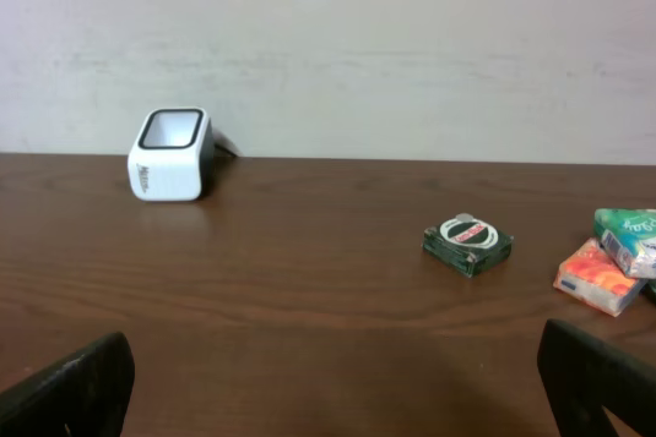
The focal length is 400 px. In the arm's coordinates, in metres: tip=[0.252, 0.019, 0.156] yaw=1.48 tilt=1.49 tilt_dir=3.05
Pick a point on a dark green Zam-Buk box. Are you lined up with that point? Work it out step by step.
Dark green Zam-Buk box: pixel (466, 242)
Spot straight below the gripper: below the image
Gap right in the image ~ 0.130 m
Gap up in the image ~ 0.259 m
Image right, in the arm's axes = (cos(yaw), sin(yaw)) = (cos(1.48), sin(1.48)) = (0.091, 0.996)
Image up, in the arm's axes = (-sin(yaw), cos(yaw)) = (-0.996, 0.091)
Move = gap right * image right + gap up * image up = 0.130 * (0.091, 0.996) + 0.259 * (-0.996, 0.091) = (-0.246, 0.153) m
New position = tip + move = (0.252, 0.019) + (-0.246, 0.153) = (0.006, 0.172) m
Length of the move = sqrt((-0.246)**2 + 0.153**2) = 0.290 m
Lined up (within 0.02 m)? 0.290 >= 0.02, so no
